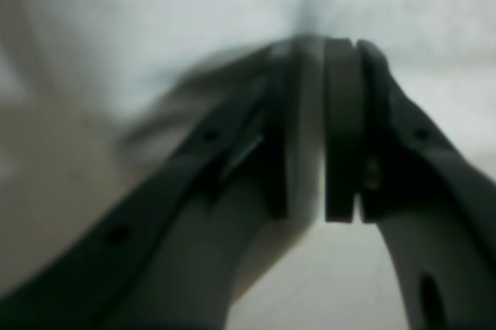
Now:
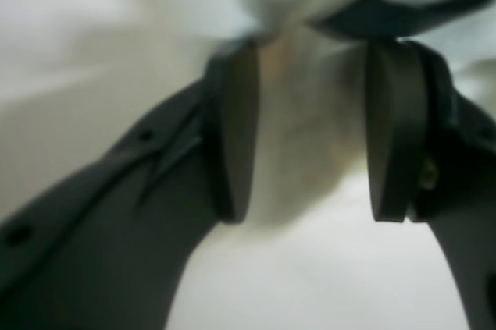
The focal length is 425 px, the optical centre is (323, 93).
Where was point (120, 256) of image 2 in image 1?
on the gripper
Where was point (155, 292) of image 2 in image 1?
on the gripper
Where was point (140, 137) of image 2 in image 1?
on the gripper
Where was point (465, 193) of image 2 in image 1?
on the gripper
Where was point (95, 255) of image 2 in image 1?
on the gripper
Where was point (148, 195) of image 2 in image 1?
on the gripper
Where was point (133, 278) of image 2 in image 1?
on the gripper
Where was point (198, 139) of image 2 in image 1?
on the gripper
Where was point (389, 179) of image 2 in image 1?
on the gripper
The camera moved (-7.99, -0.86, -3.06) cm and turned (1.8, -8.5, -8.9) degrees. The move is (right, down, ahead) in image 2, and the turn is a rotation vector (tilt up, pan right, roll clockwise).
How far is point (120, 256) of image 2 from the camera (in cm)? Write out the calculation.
In image 1: it moves with the camera, so can't triangulate
Estimated depth ≈ 6.9 cm
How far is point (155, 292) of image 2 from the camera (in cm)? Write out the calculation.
In image 1: it moves with the camera, so can't triangulate
Estimated depth ≈ 7.9 cm
